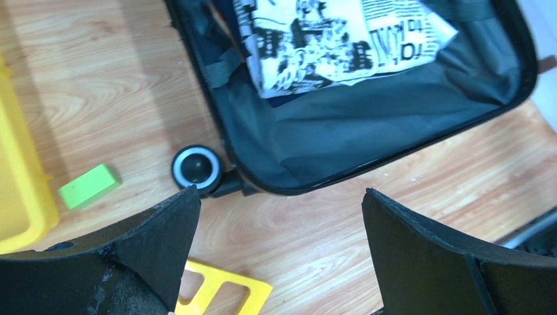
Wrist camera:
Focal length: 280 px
**From the camera's view, is the claim 'the wheel is not left of the luggage' mistaken?**
yes

**Which arrow key, left or right, moves a cursor on this image from the small green block at x=86, y=189 toward the luggage?**
right

**From the camera's view, to catch the small green block at x=86, y=189 before it topples sideways into the wheel, put the support on its left or right side?**
right

